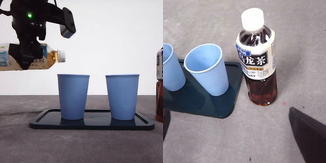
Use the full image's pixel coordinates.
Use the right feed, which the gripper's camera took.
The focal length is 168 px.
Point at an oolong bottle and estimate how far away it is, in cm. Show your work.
Pixel: (257, 58)
Edges: (239, 57), (274, 56)
Size in the image = √((274 − 239)² + (57 − 56)²) = 35 px
Real size ≈ 5.5 cm
Depth = focal length × real size ÷ size in the image = 168 × 5.5 ÷ 35 = 26.4 cm
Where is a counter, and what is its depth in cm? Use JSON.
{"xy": [316, 32], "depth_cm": 46.9}
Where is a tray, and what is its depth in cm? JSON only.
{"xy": [200, 104], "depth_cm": 40.1}
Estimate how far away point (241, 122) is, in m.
0.35
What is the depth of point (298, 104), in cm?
35.2
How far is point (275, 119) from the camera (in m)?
0.34
